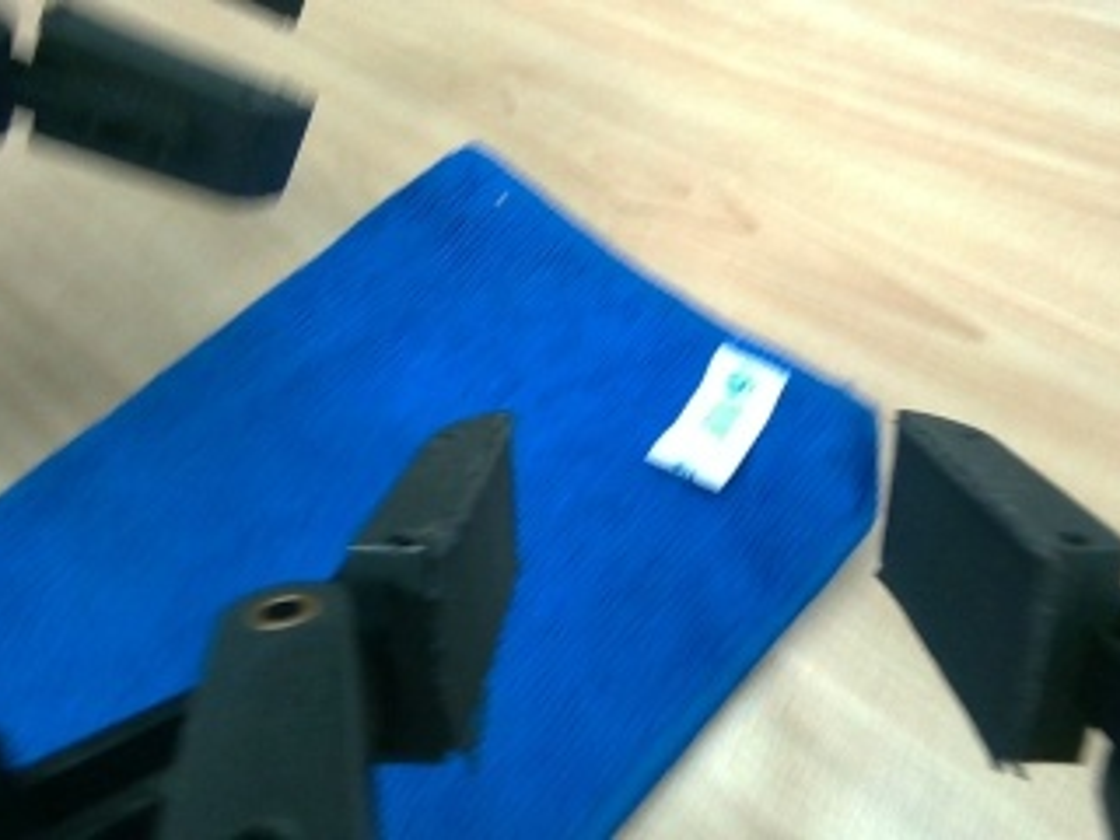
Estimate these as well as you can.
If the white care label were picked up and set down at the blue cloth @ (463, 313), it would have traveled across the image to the left.
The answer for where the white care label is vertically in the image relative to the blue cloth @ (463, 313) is down.
